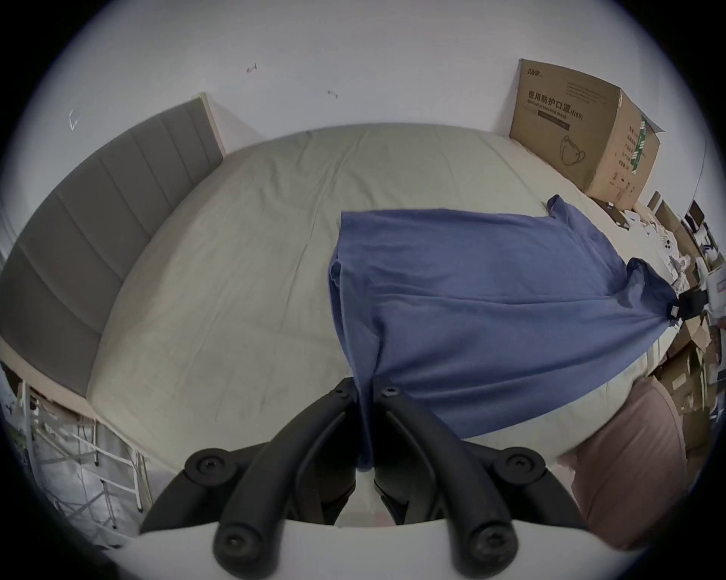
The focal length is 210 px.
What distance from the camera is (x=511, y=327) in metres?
0.19

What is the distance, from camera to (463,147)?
569 millimetres

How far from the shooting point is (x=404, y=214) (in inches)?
11.90

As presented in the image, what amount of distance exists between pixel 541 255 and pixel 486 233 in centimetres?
9.9

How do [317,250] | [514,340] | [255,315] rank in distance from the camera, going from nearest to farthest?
[514,340]
[255,315]
[317,250]

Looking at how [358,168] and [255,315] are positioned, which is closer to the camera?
[255,315]

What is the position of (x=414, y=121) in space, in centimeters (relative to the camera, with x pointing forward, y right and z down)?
(79.6, 24.1, -80.7)

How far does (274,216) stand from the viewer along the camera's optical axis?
368mm

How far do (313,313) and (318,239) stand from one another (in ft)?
0.42

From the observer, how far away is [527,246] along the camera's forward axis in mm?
261

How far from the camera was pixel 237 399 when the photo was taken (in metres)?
0.19

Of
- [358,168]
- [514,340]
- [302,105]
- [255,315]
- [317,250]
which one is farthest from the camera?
[302,105]

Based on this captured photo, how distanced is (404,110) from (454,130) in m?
0.25

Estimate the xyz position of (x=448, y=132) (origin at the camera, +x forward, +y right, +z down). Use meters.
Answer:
(0.689, 0.352, -0.658)

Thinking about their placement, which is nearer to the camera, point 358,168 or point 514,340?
point 514,340

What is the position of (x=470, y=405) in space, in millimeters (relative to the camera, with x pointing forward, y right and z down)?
(153, 92, 98)

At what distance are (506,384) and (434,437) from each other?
0.15 m

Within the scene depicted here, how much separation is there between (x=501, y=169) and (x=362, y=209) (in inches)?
18.36

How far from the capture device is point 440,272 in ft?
0.77

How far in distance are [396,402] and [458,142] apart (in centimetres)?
84.1

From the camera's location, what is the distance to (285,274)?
0.28m

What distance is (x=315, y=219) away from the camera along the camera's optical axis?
0.35 meters

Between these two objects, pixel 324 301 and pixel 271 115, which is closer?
pixel 324 301
